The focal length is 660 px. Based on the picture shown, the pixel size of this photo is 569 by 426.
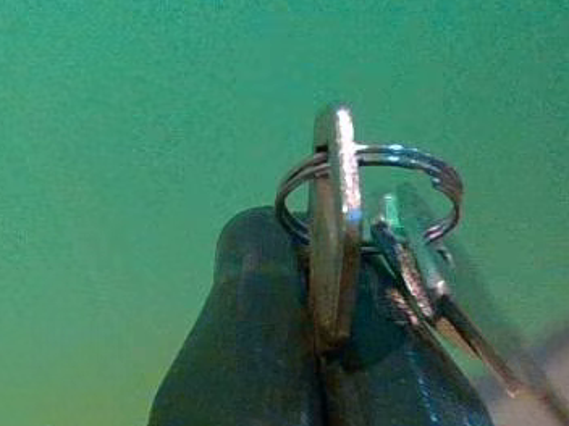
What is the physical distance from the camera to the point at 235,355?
65 mm

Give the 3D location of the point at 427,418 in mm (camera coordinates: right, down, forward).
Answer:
(13, 19, 62)

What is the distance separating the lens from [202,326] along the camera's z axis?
73mm

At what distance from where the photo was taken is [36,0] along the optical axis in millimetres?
168

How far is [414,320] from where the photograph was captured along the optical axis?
0.239 feet

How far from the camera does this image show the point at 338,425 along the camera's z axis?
2.51 inches

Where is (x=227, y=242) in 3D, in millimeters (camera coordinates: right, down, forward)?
(-8, 4, 90)

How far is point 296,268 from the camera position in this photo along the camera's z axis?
0.265ft

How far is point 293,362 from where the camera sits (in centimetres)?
6.6

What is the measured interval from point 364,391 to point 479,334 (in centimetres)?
1.7

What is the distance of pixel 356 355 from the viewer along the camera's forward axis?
0.222 ft
